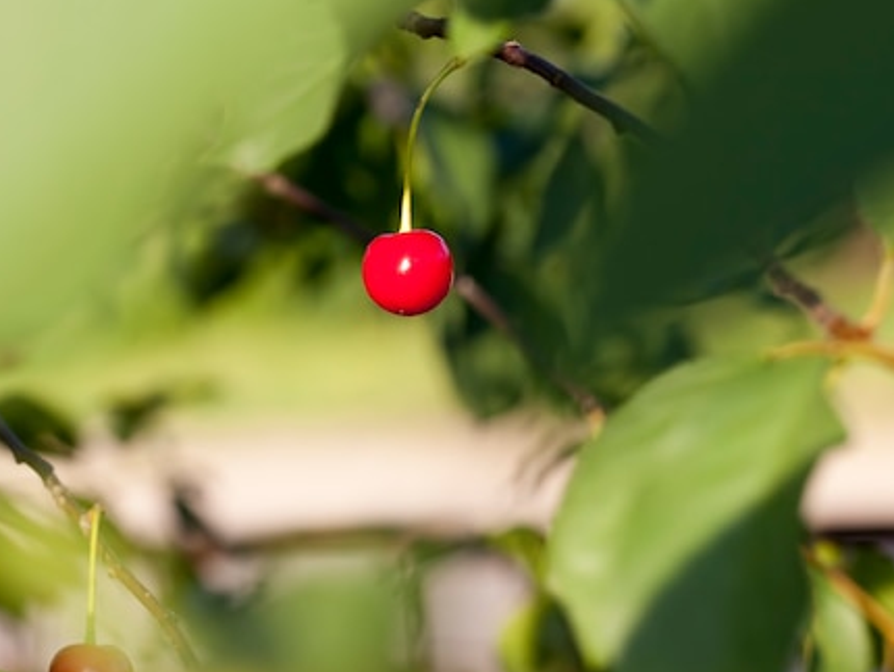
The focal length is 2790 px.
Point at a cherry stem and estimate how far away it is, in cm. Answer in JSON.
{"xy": [412, 138], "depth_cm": 51.3}
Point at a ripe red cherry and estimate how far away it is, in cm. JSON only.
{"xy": [406, 271], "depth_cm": 56.1}
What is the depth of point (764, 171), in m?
0.242
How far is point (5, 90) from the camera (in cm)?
24.1
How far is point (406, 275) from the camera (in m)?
0.561
